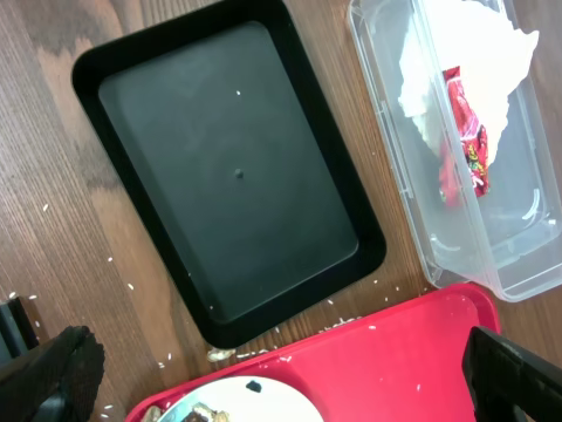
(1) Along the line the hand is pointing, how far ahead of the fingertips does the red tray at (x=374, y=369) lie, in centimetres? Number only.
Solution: 22
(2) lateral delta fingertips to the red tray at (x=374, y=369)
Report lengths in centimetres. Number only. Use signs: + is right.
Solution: +10
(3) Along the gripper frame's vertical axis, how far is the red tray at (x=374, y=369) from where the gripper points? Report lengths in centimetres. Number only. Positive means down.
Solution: +25
